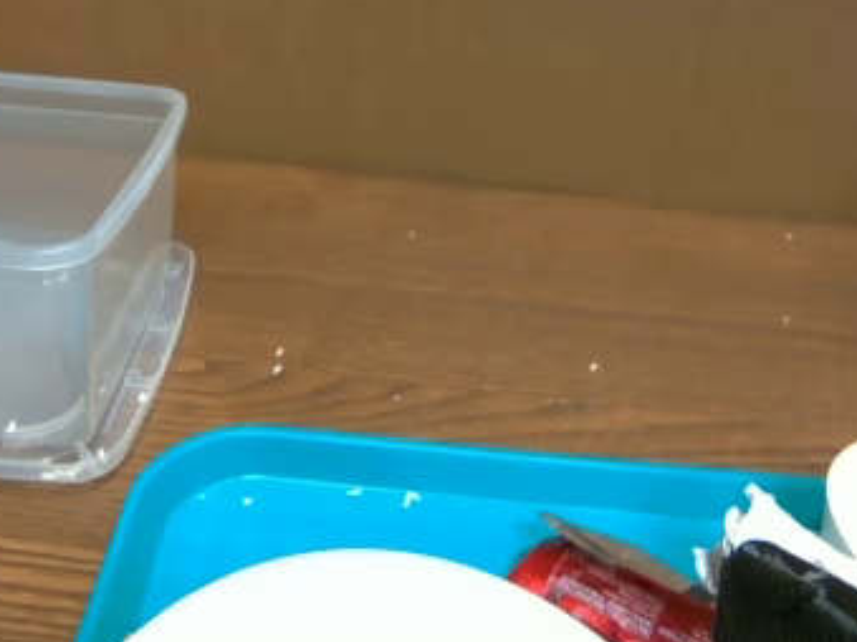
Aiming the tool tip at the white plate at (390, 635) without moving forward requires 2 centimetres right and 14 centimetres down.
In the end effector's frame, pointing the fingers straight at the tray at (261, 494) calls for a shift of 3 centimetres left and 15 centimetres down.
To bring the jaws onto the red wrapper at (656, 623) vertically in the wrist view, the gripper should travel 15 centimetres down.
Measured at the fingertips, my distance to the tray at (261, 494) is 24 centimetres.
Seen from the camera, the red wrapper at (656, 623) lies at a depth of 27 centimetres.
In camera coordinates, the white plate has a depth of 26 centimetres.
